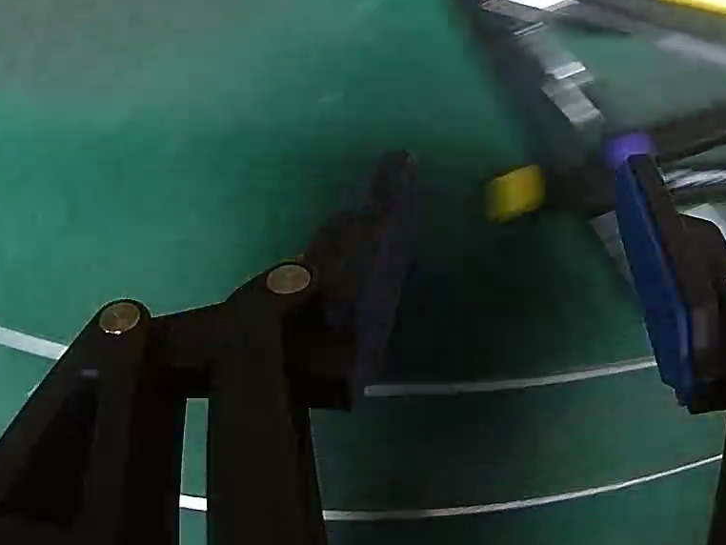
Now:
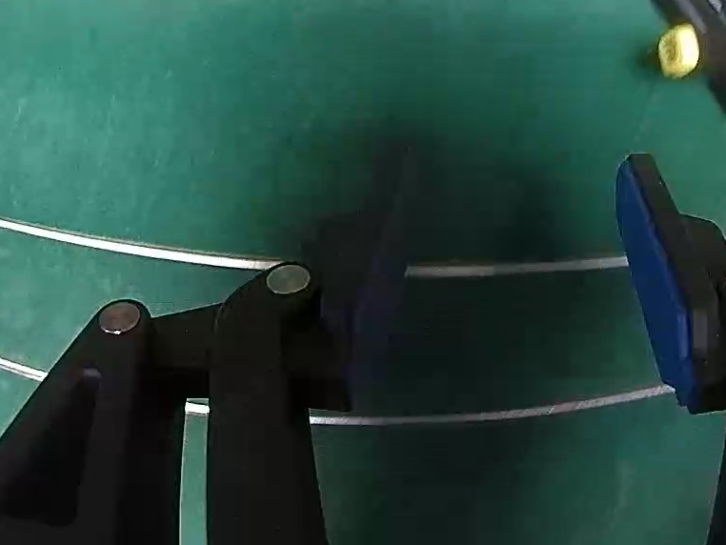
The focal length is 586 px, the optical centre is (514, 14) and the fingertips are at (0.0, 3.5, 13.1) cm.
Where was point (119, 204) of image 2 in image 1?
[26, 301]
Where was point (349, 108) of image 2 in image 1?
[207, 229]
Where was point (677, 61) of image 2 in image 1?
[503, 207]
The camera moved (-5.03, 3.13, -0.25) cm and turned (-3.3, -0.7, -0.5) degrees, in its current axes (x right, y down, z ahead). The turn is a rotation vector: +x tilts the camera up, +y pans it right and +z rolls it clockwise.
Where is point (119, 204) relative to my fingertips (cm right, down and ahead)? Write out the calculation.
Match in image 1: (26, 301)
Lens distortion: too large to triangulate
Depth ≈ 13.8 cm
Right of the camera ≈ -11.7 cm
Down from the camera ≈ 5.6 cm
Offset = (right, down, depth) - fingertips = (-11.7, 5.6, 13.8) - (0.0, 3.5, 13.1) = (-11.7, 2.1, 0.7) cm
Between the fingers? no
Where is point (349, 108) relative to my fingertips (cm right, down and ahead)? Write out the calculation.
Match in image 1: (207, 229)
Lens distortion: too large to triangulate
Depth ≈ 17.2 cm
Right of the camera ≈ -5.0 cm
Down from the camera ≈ 2.8 cm
Offset = (right, down, depth) - fingertips = (-5.0, 2.8, 17.2) - (0.0, 3.5, 13.1) = (-5.0, -0.7, 4.1) cm
Between the fingers? no
